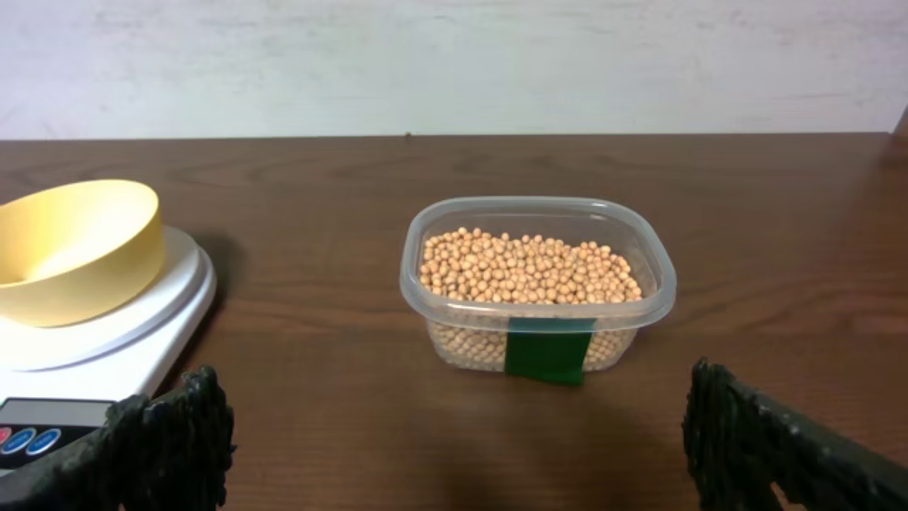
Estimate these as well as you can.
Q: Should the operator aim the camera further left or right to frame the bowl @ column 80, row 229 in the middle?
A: Left
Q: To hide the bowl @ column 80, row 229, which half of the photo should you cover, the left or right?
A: Left
